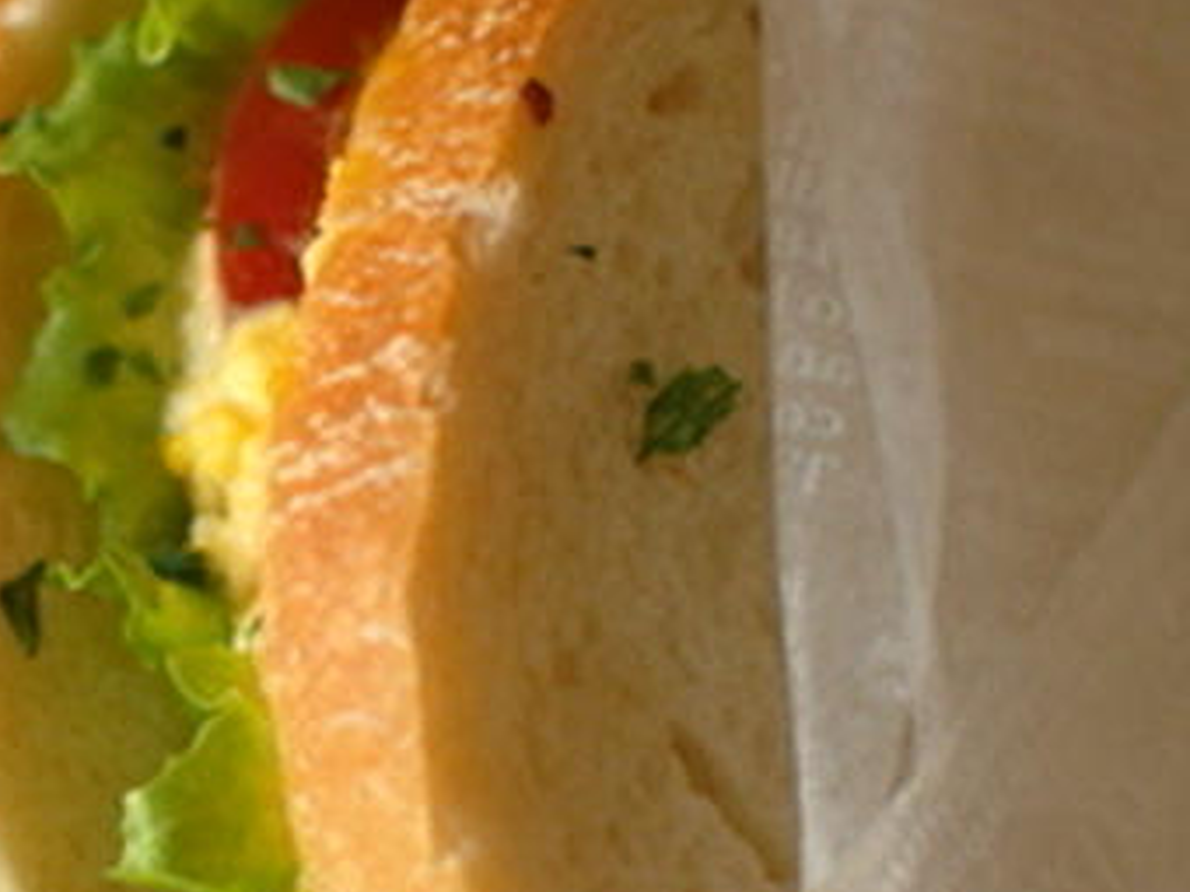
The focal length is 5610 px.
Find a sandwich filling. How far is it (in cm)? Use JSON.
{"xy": [239, 131], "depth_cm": 39.0}
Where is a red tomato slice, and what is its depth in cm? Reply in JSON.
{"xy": [306, 113], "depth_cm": 38.8}
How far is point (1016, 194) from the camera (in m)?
0.384
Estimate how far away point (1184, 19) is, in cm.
41.1
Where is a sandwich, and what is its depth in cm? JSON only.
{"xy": [323, 393], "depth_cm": 36.7}
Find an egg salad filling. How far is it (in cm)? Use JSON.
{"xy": [225, 425], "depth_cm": 37.9}
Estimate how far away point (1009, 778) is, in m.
0.362
